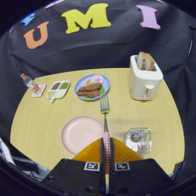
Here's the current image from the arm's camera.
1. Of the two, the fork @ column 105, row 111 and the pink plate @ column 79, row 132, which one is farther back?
The pink plate
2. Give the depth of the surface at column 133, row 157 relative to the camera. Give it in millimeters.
71 millimeters
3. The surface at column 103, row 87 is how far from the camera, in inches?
20 inches
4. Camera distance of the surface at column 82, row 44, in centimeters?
56 centimeters
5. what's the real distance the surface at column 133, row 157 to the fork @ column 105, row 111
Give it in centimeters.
13 centimeters
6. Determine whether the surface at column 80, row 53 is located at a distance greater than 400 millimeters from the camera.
Yes
